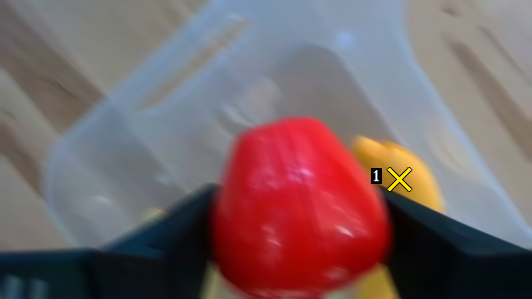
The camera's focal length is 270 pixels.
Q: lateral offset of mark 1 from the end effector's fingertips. 4.8 cm right
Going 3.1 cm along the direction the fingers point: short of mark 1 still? no
